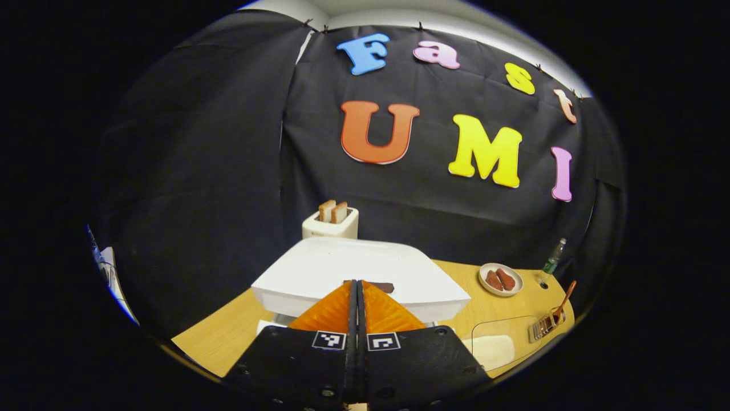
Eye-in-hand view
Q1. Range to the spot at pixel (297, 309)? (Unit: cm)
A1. ~16.1 centimetres

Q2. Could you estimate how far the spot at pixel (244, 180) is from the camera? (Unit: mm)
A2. ~604 millimetres

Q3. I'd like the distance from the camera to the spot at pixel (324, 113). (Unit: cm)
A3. ~69.1 centimetres

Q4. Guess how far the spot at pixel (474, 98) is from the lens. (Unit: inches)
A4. ~21.9 inches

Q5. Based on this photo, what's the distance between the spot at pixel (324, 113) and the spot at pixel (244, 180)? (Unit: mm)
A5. ~472 millimetres

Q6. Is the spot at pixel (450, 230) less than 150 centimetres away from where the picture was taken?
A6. yes

